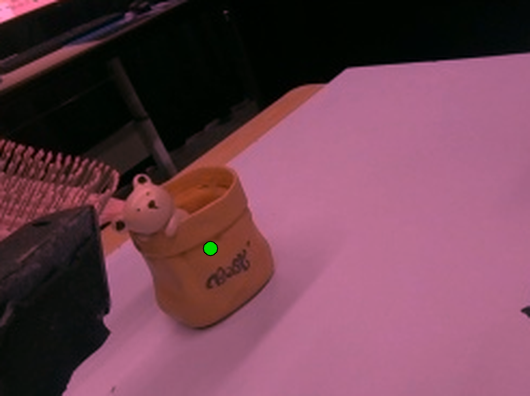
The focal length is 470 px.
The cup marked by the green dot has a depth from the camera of 28 centimetres.
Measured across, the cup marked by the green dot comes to 7 centimetres.
